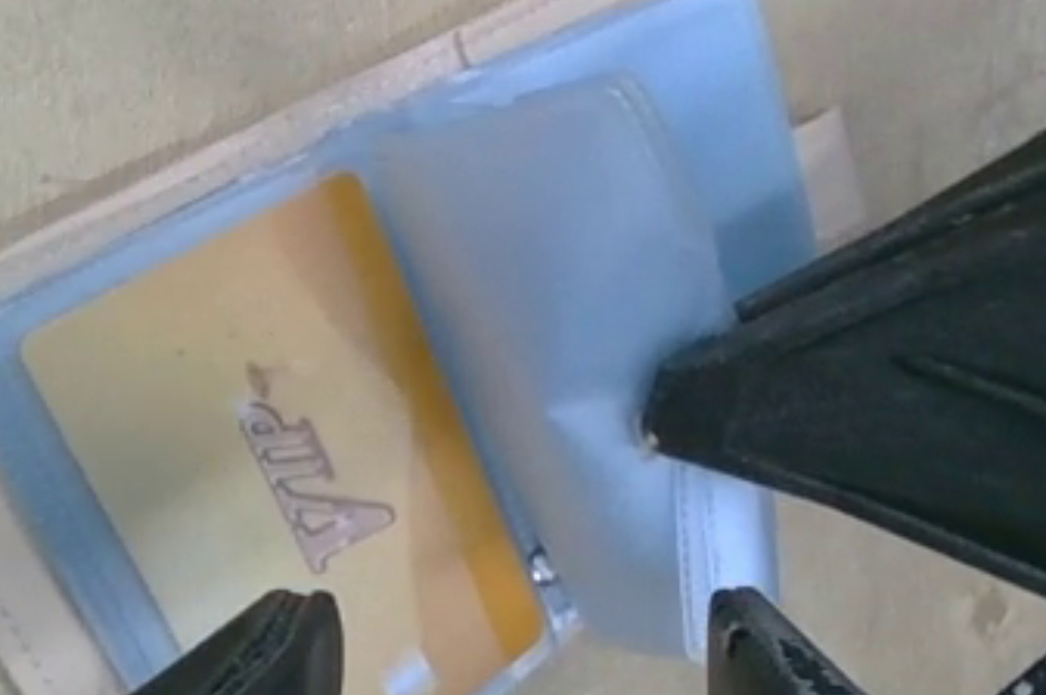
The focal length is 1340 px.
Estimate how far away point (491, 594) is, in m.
0.23
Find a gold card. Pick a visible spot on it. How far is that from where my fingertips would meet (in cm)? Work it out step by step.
Where the fingertips would meet: at (518, 620), depth ~ 14.8 cm
Gold card: at (243, 389), depth ~ 19.6 cm
Forward = object depth - fingertip depth = 19.6 - 14.8 = 4.8 cm
Right of the fingertips ~ -4.3 cm
Down from the fingertips ~ -2.6 cm
Total distance = sqrt(forward**2 + right**2 + down**2) = sqrt(4.8**2 + (-4.3)**2 + (-2.6)**2) = 6.9 cm
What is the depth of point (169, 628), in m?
0.19
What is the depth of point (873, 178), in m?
0.28
